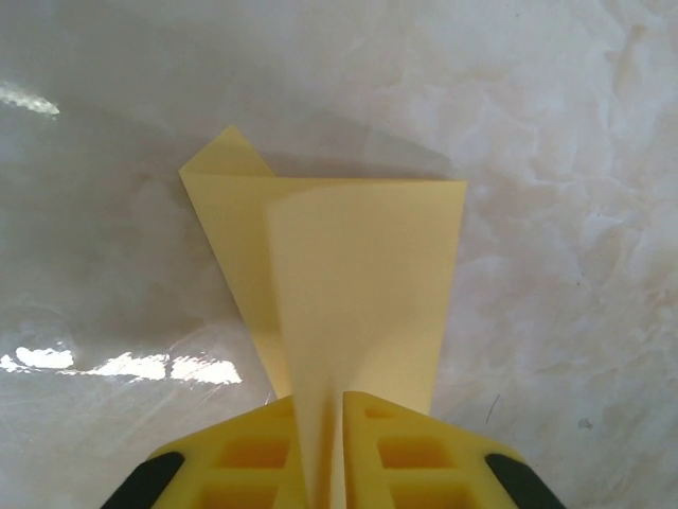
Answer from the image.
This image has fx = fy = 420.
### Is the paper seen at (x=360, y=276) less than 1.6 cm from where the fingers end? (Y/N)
N.

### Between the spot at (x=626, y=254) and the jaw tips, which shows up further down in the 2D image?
The jaw tips.

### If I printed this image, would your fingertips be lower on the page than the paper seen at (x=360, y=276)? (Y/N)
Y.

